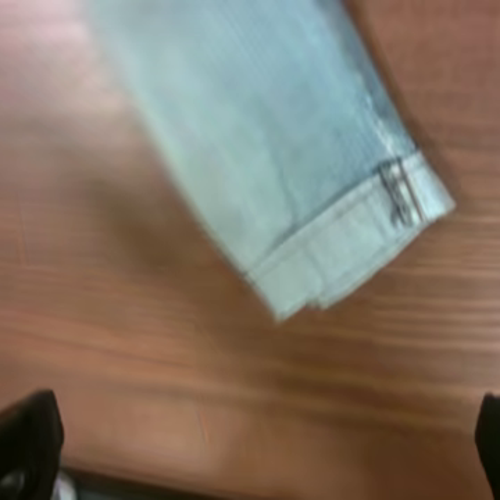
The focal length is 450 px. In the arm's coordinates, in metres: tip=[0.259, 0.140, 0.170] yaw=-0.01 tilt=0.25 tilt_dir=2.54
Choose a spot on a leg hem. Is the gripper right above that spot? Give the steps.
Leg hem: at (339, 257)
Going straight down, the gripper lands at: (346, 220)
Gap right in the image ≈ -0.003 m
Gap up in the image ≈ -0.023 m
Image right, in the arm's axes = (cos(yaw), sin(yaw)) = (cos(-0.01), sin(-0.01)) = (1.000, -0.010)
Image up, in the arm's axes = (-sin(yaw), cos(yaw)) = (0.010, 1.000)
Move = gap right × image right + gap up × image up = -0.003 × (1.000, -0.010) + (-0.023) × (0.010, 1.000) = (-0.003, -0.023) m
Target = tip + move = (0.259, 0.140) + (-0.003, -0.023) = (0.256, 0.117) m
Distance to move = √((-0.003)² + (-0.023)²) = 0.023 m
Lined up (within 0.02 m)? 0.023 ≥ 0.02, so no
